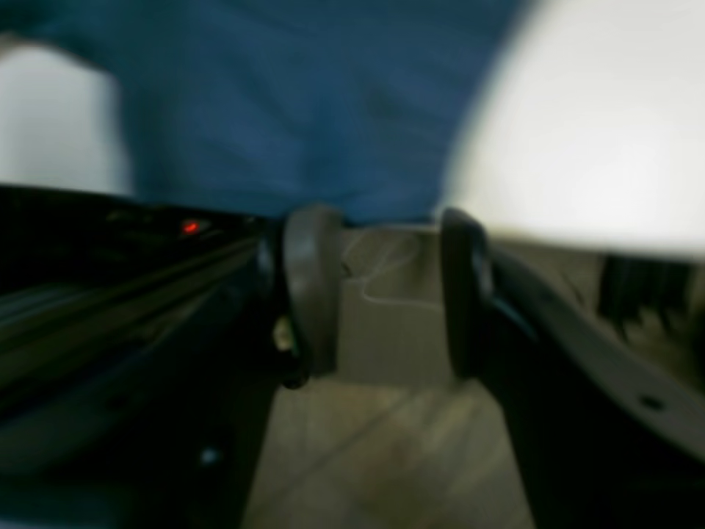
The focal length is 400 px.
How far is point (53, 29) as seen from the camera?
0.18m

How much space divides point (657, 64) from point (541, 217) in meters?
0.07

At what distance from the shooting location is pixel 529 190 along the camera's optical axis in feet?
0.54

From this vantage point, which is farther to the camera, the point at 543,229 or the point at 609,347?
the point at 543,229

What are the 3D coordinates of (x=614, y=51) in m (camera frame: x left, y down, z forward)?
(-0.104, -0.084, 0.149)

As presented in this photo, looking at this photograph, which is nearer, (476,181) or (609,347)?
(609,347)

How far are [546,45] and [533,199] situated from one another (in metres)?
0.06

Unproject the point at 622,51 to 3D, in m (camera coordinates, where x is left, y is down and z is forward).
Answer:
(-0.107, -0.084, 0.149)

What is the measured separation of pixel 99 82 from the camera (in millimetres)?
174

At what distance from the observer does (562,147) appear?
0.16 metres

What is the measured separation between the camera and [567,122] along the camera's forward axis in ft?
0.52

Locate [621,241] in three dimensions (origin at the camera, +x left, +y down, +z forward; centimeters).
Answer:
(-11.8, -1.0, 16.5)

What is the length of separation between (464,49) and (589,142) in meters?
0.06

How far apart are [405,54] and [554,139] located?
0.07 meters

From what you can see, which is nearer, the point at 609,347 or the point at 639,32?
the point at 609,347

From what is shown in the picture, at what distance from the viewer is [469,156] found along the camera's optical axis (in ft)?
0.51

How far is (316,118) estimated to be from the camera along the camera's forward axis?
6.21 inches

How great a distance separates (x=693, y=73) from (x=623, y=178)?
4.7 centimetres

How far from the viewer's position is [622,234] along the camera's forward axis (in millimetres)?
164

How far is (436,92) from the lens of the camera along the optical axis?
0.15 m

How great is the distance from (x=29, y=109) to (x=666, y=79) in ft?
0.90
